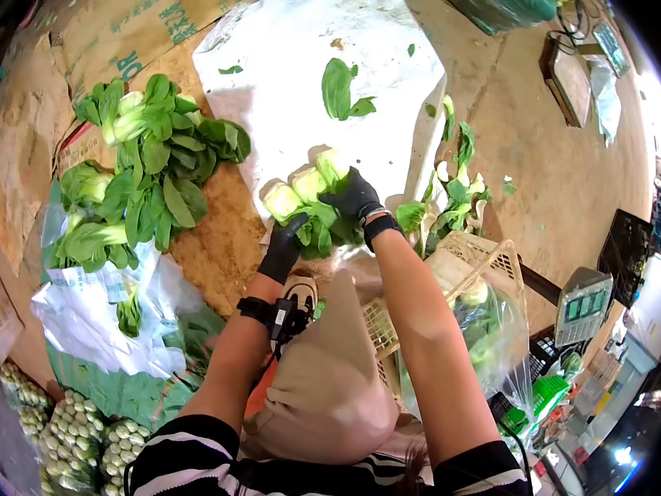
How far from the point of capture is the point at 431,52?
432 millimetres

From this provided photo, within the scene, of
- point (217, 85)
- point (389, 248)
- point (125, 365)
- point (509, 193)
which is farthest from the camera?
point (509, 193)

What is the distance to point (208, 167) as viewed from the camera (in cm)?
41.3

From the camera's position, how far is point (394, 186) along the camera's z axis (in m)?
0.55

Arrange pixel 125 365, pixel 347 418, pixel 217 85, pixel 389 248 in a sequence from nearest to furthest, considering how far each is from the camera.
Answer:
pixel 347 418 < pixel 389 248 < pixel 217 85 < pixel 125 365

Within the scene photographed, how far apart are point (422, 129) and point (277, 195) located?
36.9 centimetres

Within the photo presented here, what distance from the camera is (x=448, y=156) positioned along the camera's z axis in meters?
0.55

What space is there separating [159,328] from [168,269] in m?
0.18

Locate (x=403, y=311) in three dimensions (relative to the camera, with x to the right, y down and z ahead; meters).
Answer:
(0.092, 0.078, 0.302)

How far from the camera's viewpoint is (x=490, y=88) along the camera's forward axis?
0.51 metres

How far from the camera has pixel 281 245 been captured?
438 mm

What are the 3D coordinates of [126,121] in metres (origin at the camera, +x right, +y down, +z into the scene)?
(-0.369, -0.237, 0.309)

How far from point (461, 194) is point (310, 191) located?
0.39 meters

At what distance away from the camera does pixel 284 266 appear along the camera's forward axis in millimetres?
441

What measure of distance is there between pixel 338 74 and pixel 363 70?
2.35 inches

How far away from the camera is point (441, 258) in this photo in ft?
1.57

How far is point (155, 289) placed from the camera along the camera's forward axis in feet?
1.64

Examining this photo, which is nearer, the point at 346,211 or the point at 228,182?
the point at 346,211

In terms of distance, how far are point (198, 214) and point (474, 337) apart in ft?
1.90

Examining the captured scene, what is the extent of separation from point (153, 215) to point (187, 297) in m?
0.23

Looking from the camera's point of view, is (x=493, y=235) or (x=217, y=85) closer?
(x=217, y=85)

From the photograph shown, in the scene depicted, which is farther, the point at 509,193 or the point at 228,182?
the point at 509,193

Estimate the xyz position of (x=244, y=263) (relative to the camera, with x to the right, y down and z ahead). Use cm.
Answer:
(-18.7, 3.5, 53.6)
